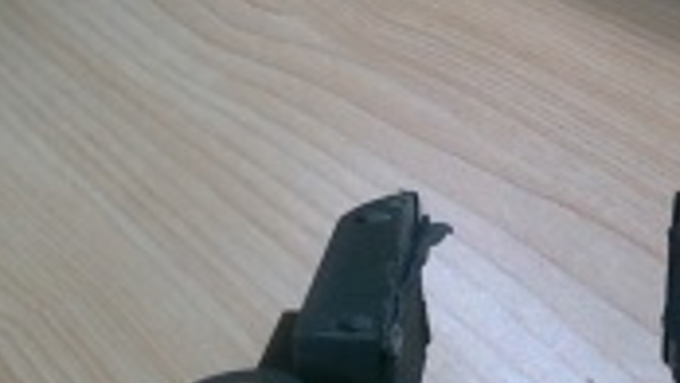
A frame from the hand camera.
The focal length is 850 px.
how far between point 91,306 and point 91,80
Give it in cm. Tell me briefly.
The estimated distance from point 91,80 to point 91,306 is 8 cm.
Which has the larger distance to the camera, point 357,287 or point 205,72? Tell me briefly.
Seen from the camera, of point 357,287 and point 205,72 the further one is point 205,72.
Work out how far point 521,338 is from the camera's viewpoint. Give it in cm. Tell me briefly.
Seen from the camera, point 521,338 lies at a depth of 18 cm.
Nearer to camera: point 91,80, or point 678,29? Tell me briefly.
Out of point 91,80 and point 678,29, closest to the camera is point 678,29.
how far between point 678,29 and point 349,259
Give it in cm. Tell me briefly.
The straight-line distance between point 678,29 and point 349,259 is 16 cm.
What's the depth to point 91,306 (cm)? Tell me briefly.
In camera coordinates, point 91,306 has a depth of 22 cm.
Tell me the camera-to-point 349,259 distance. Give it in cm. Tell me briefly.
In this image, the depth of point 349,259 is roughly 9 cm.
